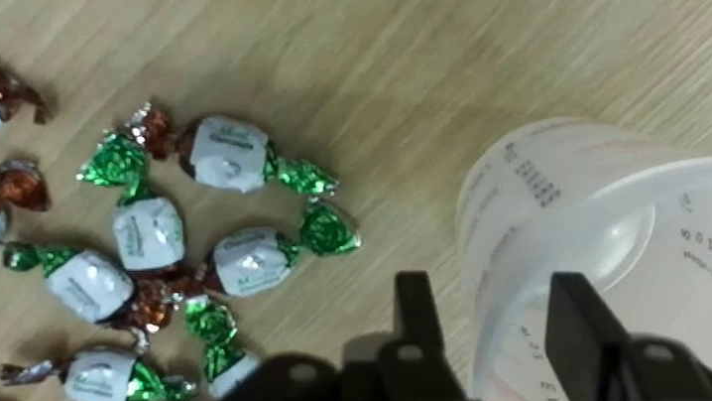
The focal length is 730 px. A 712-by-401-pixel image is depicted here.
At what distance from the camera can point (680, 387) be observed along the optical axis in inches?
4.51

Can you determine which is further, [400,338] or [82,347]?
[82,347]

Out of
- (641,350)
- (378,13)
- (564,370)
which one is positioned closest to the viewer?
(641,350)

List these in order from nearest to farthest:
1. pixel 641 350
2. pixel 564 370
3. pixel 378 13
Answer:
pixel 641 350 < pixel 564 370 < pixel 378 13

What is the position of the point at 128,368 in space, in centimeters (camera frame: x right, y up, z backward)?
(-7.8, -5.8, -24.7)

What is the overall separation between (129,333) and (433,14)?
5.79 inches

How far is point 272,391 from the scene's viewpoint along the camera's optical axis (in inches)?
4.43

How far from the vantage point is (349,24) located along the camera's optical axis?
0.222 m

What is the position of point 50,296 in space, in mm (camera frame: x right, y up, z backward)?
(-105, -33, -249)

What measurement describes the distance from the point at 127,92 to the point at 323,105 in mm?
61

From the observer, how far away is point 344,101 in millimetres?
231

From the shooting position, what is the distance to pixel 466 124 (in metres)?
0.233

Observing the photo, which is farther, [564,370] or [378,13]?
[378,13]

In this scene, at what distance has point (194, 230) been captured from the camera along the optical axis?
9.54 inches

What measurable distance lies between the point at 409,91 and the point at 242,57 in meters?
0.052

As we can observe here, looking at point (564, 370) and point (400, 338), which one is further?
point (564, 370)

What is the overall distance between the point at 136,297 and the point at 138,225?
2.6 cm

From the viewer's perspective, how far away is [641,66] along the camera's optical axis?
8.97 inches

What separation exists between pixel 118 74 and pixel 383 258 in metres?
0.104

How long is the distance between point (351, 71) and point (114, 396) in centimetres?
13.7

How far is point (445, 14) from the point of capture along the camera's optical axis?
221mm

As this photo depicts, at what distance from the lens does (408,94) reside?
230mm

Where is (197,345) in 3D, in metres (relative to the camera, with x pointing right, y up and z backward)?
(-0.056, -0.051, -0.254)
